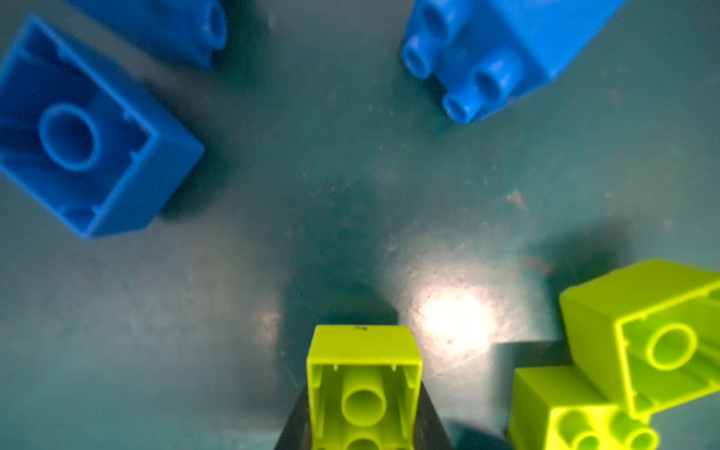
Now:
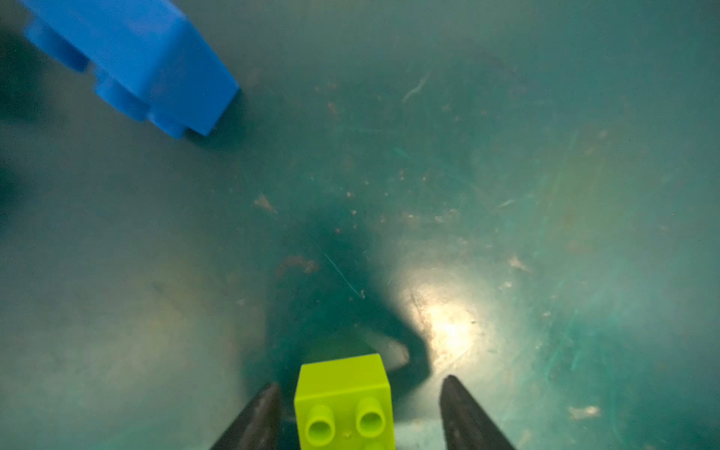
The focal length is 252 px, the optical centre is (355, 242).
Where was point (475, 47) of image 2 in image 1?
out of view
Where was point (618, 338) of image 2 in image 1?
out of view
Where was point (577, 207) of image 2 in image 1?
out of view
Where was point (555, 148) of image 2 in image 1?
out of view
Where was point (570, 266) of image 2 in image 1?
out of view
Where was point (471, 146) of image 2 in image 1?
out of view
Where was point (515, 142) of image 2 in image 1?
out of view
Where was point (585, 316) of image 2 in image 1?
out of view
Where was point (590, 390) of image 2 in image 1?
out of view
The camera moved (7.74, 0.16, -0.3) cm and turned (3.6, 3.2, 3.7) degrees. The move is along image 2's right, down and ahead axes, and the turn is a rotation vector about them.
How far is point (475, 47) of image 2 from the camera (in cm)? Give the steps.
In image 1: out of view, so can't triangulate
Depth by eye ≈ 9.0 cm
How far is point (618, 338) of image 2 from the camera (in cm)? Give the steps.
In image 1: out of view, so can't triangulate
Depth by eye ≈ 11.3 cm
